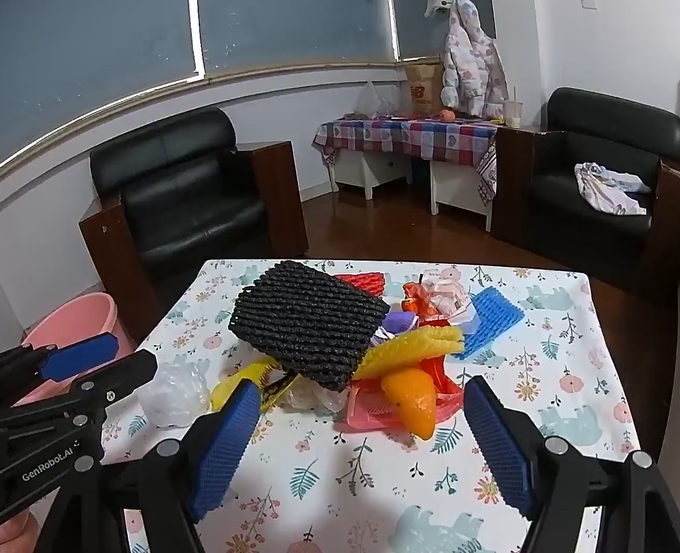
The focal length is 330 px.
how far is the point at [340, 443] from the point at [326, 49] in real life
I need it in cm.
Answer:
Roughly 237.0 centimetres.
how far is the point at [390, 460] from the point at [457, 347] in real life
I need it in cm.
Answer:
Roughly 9.1 centimetres.
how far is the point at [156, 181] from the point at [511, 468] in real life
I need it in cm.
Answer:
Roughly 168.3 centimetres.
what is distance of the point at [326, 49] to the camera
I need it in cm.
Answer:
185.8 centimetres or so.
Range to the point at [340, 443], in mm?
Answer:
Looks like 211 millimetres.
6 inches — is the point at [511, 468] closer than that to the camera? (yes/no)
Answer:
yes
